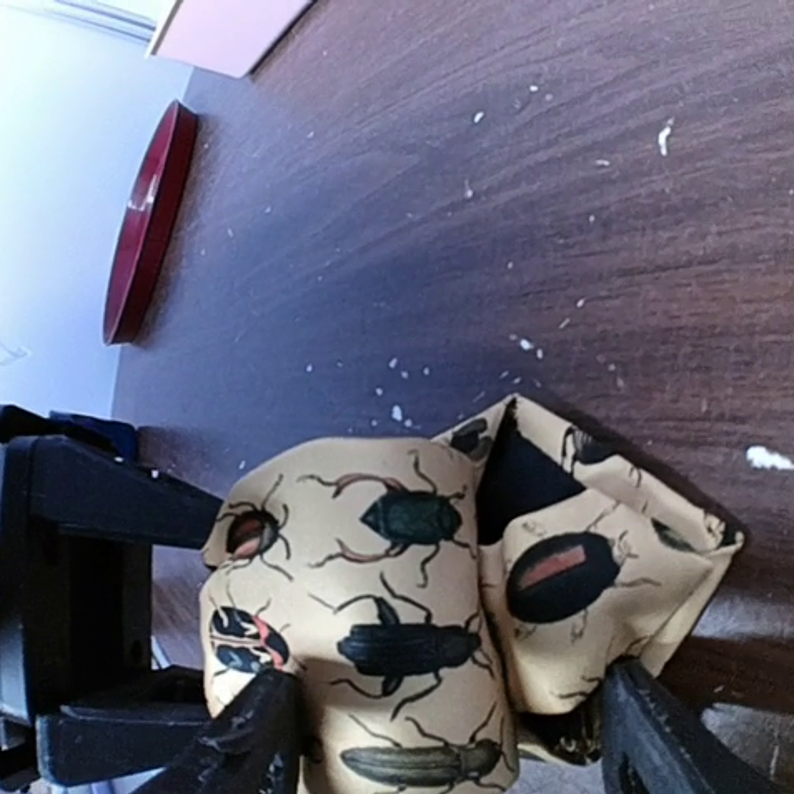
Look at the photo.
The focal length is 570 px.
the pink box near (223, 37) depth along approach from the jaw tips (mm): 332
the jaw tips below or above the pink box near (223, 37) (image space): below
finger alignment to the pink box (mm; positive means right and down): (-154, -191)
